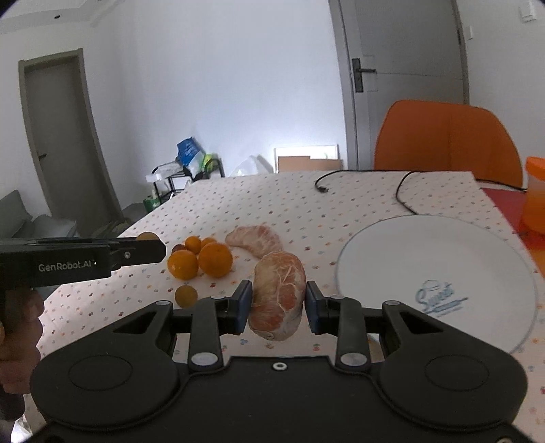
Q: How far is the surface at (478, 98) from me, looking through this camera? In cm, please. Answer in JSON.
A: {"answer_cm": 105.9}
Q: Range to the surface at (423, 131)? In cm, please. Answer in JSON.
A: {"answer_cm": 61.9}
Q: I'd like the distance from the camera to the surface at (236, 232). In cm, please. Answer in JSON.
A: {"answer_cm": 36.3}
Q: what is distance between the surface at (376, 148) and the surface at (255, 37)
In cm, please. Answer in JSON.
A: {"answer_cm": 145.0}
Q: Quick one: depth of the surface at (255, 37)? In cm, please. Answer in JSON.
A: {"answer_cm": 143.9}
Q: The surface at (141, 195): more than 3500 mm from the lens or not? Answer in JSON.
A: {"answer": false}
